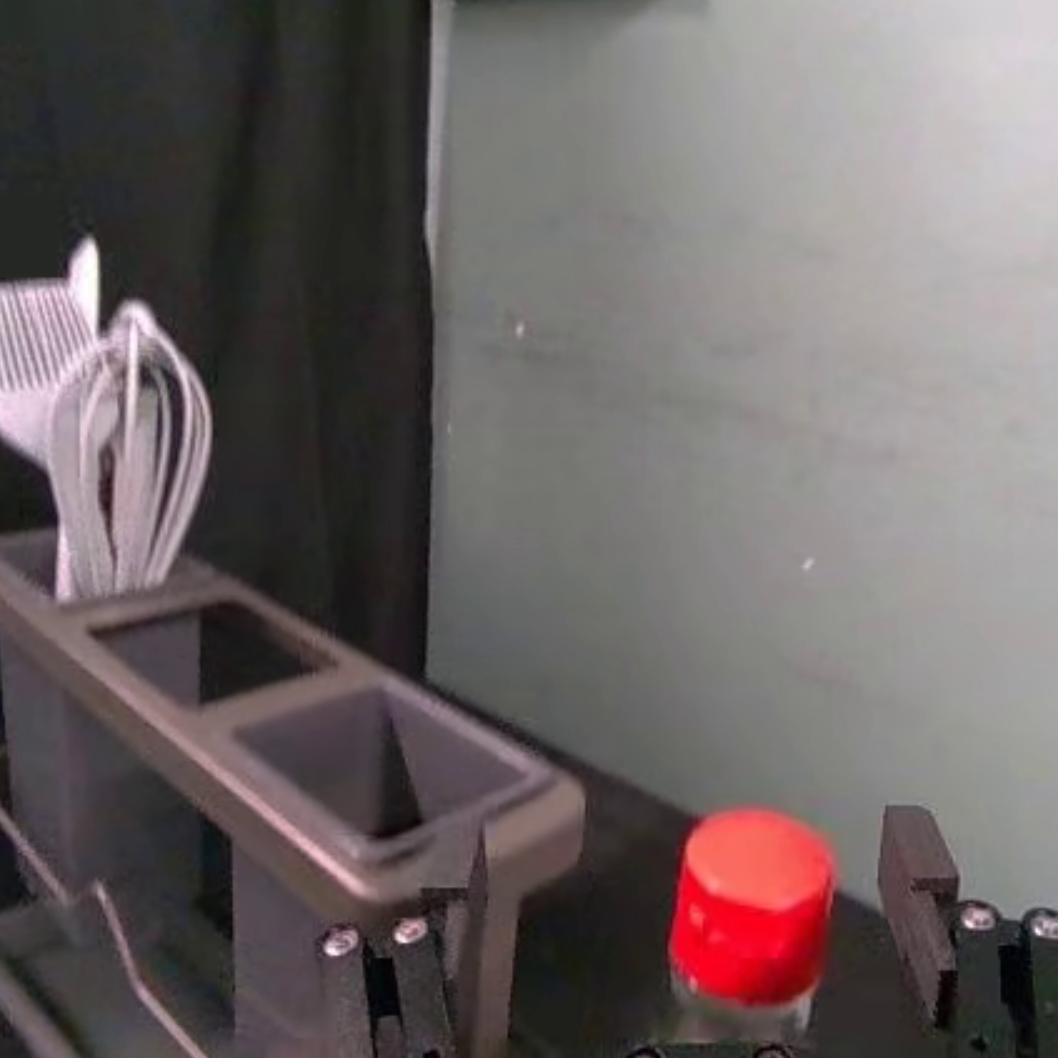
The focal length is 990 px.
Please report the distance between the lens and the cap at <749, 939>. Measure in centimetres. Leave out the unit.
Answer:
18.1
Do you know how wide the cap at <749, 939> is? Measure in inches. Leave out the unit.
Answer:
1.1
